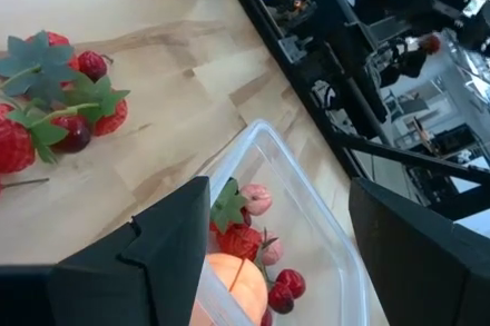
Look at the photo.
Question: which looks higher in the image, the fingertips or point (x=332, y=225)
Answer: the fingertips

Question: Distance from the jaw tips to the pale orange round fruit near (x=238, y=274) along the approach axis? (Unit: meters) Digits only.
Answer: 0.074

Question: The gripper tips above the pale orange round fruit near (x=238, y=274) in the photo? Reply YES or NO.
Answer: YES

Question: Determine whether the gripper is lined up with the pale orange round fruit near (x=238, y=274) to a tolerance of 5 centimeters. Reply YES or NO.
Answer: NO

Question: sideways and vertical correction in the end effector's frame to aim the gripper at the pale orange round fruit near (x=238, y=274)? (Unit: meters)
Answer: left: 0.016, then down: 0.096

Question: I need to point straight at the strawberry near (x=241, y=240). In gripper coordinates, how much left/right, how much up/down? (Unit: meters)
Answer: left: 0.015, then down: 0.112

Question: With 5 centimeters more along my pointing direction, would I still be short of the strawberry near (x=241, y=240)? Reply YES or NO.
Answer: YES

